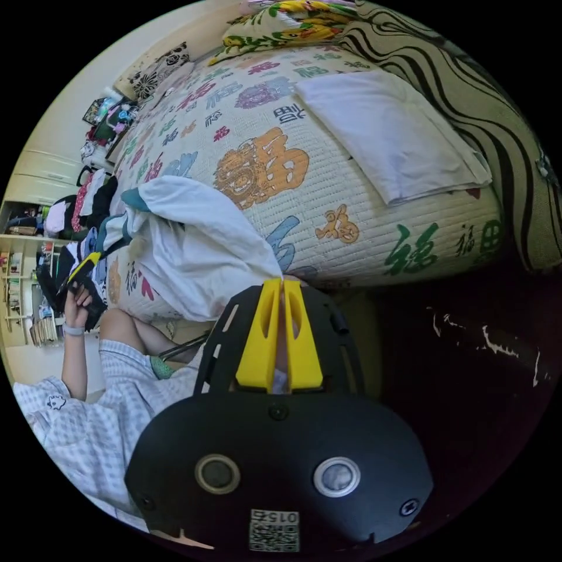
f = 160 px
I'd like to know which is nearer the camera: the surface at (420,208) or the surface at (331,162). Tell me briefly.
The surface at (420,208) is nearer the lens.

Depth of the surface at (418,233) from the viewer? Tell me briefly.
That's 20.3cm.

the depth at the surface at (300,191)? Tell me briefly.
It's roughly 24.0cm from the lens.

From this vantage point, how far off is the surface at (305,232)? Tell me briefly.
Roughly 24.2cm.

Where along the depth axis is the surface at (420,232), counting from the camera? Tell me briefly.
Maybe 20.1cm.

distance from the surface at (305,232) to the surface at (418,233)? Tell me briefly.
About 18.7cm apart.

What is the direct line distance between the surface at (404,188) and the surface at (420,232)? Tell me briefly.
Best guess: 7.2cm.

